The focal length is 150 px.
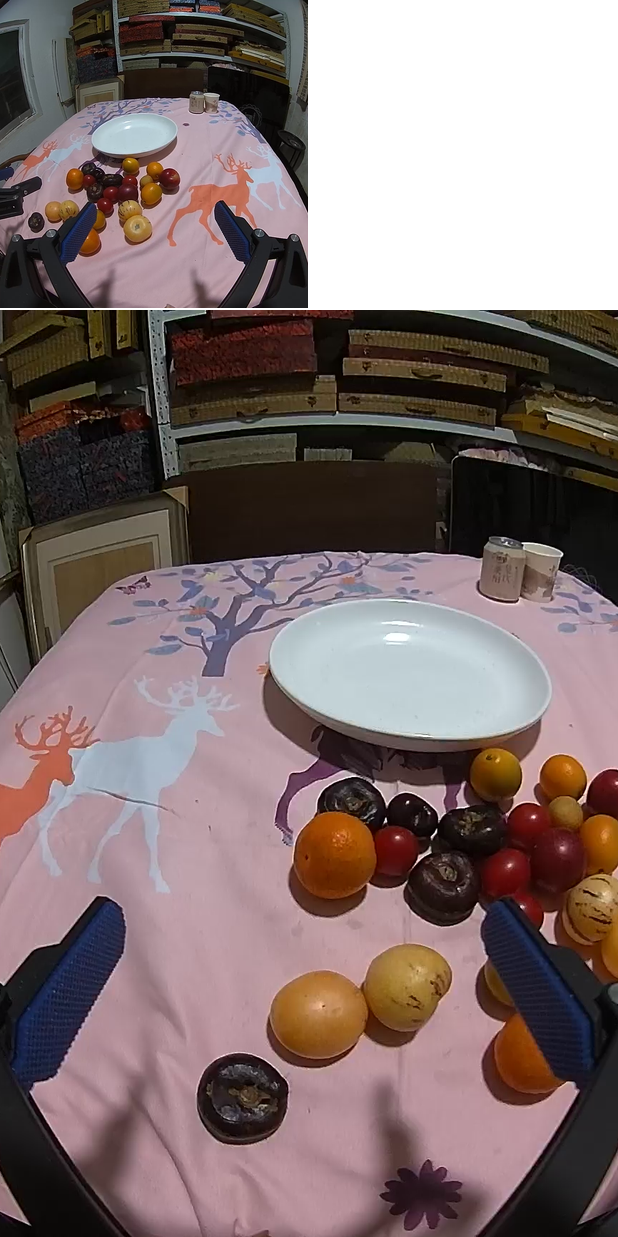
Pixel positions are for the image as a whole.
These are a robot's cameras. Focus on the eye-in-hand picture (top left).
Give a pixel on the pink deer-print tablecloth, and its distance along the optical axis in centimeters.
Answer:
(202,165), 32.7 centimeters

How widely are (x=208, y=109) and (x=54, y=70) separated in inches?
64.49

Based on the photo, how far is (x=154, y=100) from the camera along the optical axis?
2.481 ft

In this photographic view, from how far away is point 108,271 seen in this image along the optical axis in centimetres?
15.3

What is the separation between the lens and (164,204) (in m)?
0.256

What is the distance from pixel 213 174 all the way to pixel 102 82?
1583 millimetres

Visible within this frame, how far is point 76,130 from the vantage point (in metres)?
0.534

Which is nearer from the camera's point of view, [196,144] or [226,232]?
[226,232]

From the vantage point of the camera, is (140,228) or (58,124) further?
(58,124)

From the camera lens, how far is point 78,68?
1470 millimetres

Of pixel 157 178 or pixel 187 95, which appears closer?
pixel 157 178

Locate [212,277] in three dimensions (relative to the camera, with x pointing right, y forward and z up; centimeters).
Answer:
(8.1, 13.4, -17.0)

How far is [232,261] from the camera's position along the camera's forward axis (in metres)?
0.149

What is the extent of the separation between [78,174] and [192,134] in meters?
0.352

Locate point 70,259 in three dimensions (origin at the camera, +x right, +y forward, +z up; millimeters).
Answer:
(-48, 57, -59)

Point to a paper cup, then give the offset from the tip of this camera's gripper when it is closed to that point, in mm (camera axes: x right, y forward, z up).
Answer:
[211,102], offset (243, 442, 266)

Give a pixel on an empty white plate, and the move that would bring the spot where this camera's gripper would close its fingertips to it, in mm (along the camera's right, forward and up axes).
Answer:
(134,135), offset (-66, 335, 104)

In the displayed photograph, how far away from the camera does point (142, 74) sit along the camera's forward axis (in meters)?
1.364

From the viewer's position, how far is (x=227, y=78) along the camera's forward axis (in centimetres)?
112.9

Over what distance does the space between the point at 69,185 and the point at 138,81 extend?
140.4 cm

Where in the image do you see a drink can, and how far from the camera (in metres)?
(196, 102), 0.574 metres
